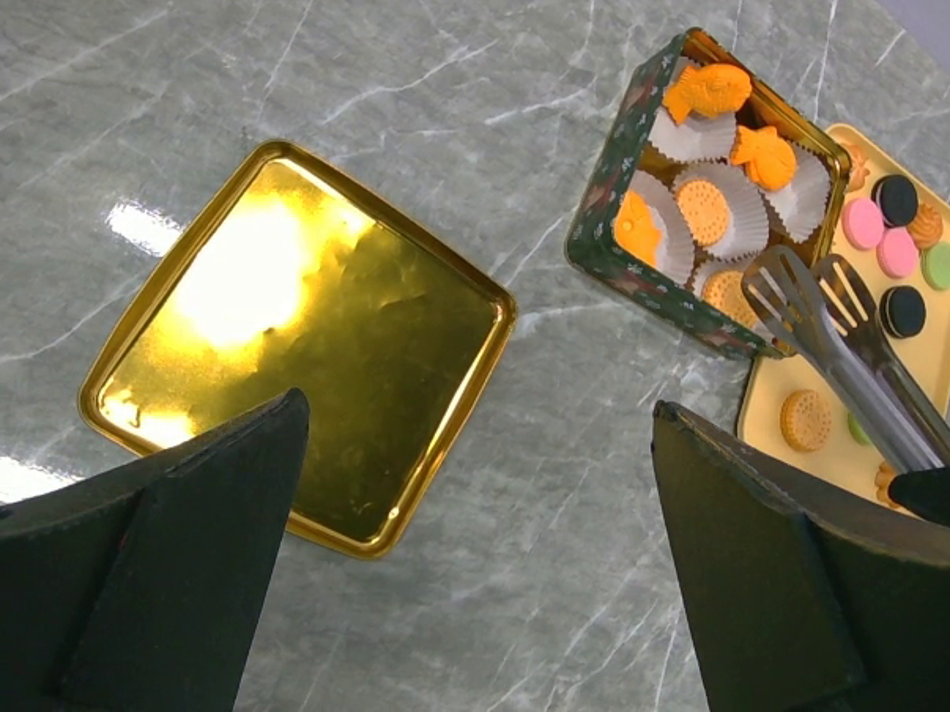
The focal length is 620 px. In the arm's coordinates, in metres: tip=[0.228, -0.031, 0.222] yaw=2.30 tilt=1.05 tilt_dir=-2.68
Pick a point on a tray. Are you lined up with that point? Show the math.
Tray: at (300, 282)
Going straight down, the gripper lands at: (327, 406)
Offset right in the picture ~ -0.018 m
Offset up in the picture ~ 0.067 m
Picture right, in the arm's axes = (cos(yaw), sin(yaw)) = (cos(2.30), sin(2.30)) = (-0.666, 0.746)
Picture up, in the arm's axes = (-sin(yaw), cos(yaw)) = (-0.746, -0.666)
Move = offset right * picture right + offset up * picture up = -0.018 * (-0.666, 0.746) + 0.067 * (-0.746, -0.666) = (-0.038, -0.058) m
Goal = tip + move = (0.228, -0.031) + (-0.038, -0.058) = (0.190, -0.089) m
Length of the move = sqrt((-0.038)**2 + (-0.058)**2) = 0.069 m
Lined up (within 0.02 m)? 0.069 >= 0.02, so no
